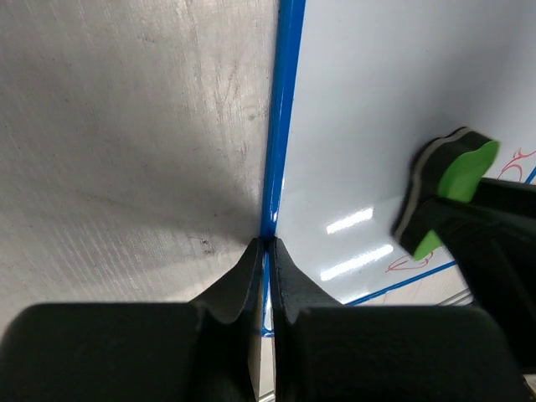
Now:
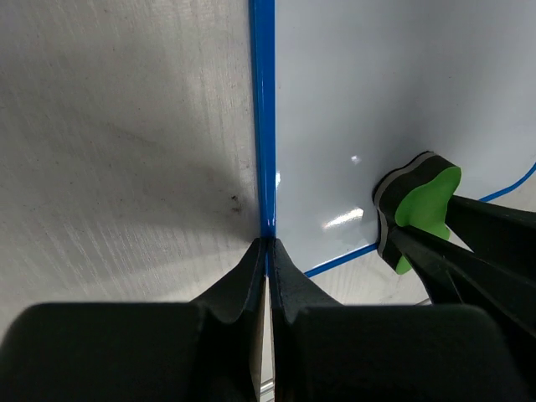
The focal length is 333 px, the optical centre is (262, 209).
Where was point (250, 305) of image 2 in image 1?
on the gripper
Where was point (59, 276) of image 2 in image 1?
hidden
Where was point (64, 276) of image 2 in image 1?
hidden
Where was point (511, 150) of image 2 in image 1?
hidden
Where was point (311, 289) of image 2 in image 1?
on the gripper
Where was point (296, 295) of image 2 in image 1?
on the gripper
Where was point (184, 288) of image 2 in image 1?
hidden
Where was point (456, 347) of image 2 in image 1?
on the gripper
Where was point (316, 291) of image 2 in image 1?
on the gripper
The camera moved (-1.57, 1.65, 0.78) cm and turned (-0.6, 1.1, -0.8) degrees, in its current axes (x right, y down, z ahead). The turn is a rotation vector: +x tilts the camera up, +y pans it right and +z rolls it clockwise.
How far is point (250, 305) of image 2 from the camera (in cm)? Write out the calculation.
Same point in image 1: it moves with the camera, so can't triangulate
Estimated depth ≈ 7.7 cm
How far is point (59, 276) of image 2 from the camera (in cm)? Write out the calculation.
Same point in image 1: hidden, so can't triangulate
Estimated depth ≈ 12.3 cm
